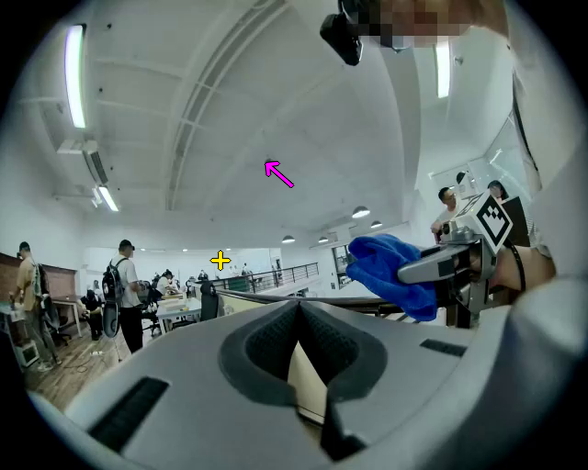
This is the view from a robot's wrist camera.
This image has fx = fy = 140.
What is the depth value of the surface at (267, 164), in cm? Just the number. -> 222
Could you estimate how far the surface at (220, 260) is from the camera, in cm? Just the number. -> 515
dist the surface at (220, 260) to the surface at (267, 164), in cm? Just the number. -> 453
